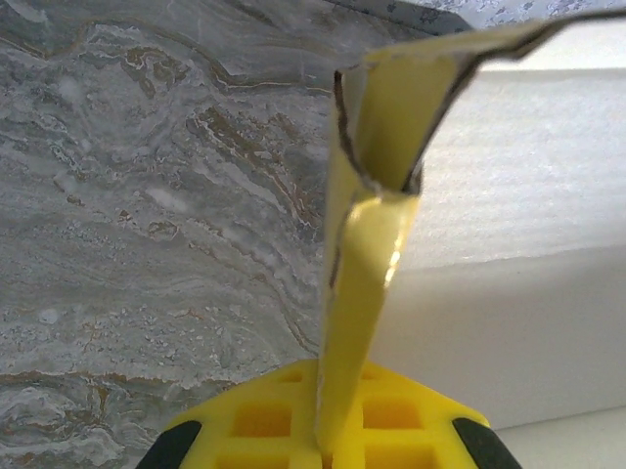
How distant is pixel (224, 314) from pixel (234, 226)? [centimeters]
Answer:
About 7 centimeters.
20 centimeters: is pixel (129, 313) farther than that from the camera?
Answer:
Yes.
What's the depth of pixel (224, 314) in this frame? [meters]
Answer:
About 0.31 meters.
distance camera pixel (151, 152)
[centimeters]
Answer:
About 31 centimeters.
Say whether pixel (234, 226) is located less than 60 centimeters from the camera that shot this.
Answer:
Yes.
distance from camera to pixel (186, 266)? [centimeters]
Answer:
About 30 centimeters.
